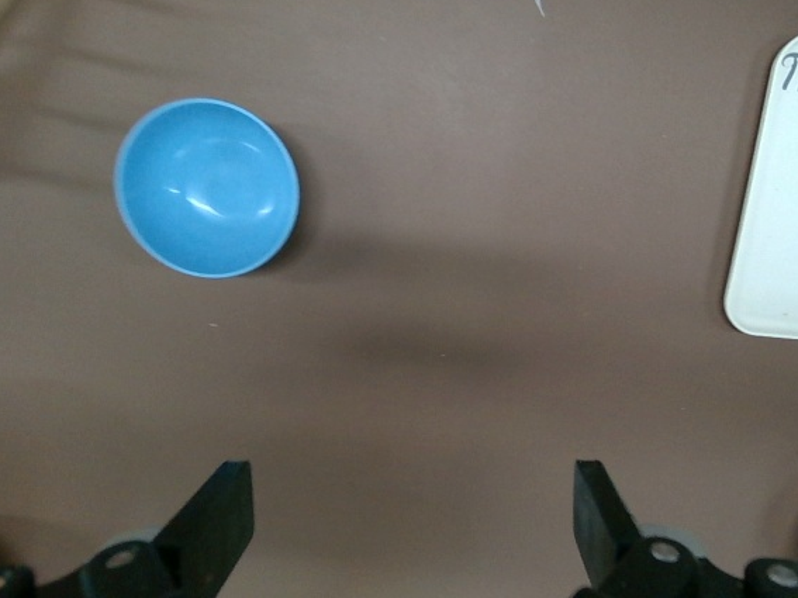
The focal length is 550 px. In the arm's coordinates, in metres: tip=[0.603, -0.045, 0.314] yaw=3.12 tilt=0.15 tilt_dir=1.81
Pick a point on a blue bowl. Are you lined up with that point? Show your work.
Blue bowl: at (206, 176)
Going straight down, the gripper lands at: (423, 254)
Gap right in the image ≈ -0.175 m
Gap up in the image ≈ 0.073 m
Image right, in the arm's axes = (cos(yaw), sin(yaw)) = (cos(3.12), sin(3.12)) = (-1.000, 0.022)
Image up, in the arm's axes = (-sin(yaw), cos(yaw)) = (-0.022, -1.000)
Move = gap right × image right + gap up × image up = -0.175 × (-1.000, 0.022) + 0.073 × (-0.022, -1.000) = (0.173, -0.077) m
Target = tip + move = (0.603, -0.045) + (0.173, -0.077) = (0.776, -0.122) m
Length of the move = √(0.173² + (-0.077)²) = 0.189 m
Lined up (within 0.02 m)? 0.189 ≥ 0.02, so no
